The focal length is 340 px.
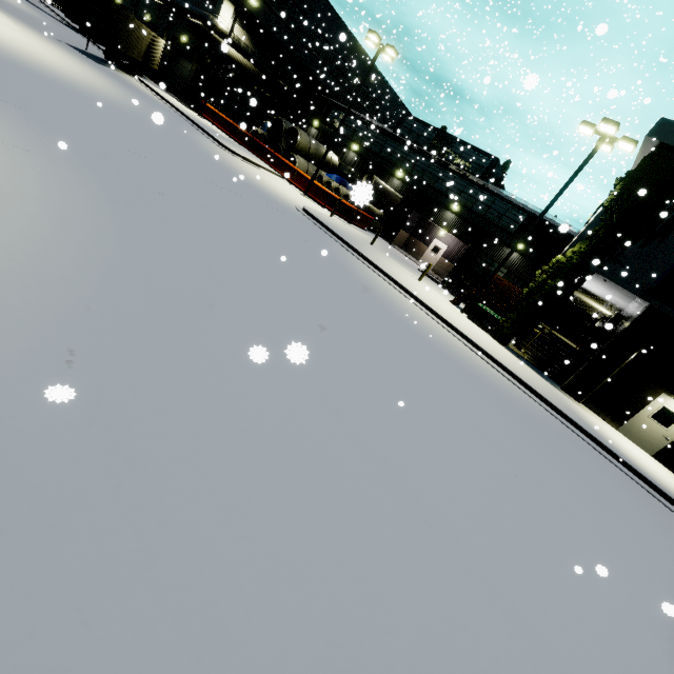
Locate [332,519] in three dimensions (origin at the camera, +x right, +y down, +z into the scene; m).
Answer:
(-0.05, 1.84, 3.40)

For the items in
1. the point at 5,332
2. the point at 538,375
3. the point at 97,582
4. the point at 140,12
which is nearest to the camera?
the point at 97,582

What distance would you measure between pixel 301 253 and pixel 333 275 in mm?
1322

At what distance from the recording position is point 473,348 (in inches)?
537

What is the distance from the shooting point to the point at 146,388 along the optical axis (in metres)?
3.47

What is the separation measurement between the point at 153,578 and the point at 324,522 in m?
1.55

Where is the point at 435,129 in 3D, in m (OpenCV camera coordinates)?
(9.09, -19.21, 31.12)

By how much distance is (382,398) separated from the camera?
6.07 meters

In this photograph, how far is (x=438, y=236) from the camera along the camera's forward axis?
30.3 meters

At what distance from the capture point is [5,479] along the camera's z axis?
2244 millimetres

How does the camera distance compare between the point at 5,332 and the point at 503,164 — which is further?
the point at 503,164

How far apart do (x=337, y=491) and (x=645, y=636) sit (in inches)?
194

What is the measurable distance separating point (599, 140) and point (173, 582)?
2136cm

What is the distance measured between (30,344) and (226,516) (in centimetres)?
243

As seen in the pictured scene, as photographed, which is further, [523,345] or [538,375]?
[523,345]

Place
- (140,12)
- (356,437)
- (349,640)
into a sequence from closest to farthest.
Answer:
(349,640), (356,437), (140,12)

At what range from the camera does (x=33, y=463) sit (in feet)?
7.88

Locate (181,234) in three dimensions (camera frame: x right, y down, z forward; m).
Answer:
(-3.30, -2.18, 7.17)

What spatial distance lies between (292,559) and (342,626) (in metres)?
0.61

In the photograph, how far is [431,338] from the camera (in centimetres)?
1152

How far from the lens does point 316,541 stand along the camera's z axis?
10.2ft

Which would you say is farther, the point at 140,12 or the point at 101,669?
the point at 140,12

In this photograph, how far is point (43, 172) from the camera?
6.08 m
